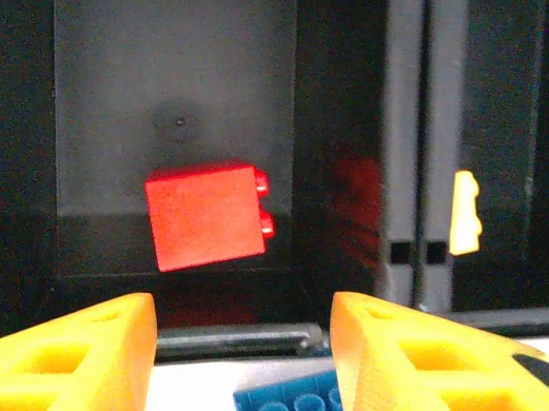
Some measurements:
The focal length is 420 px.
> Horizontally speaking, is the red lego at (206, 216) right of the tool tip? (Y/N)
N
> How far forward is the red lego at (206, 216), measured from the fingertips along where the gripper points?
53 millimeters.
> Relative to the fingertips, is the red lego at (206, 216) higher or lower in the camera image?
Higher.
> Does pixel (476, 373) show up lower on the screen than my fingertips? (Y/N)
Y.
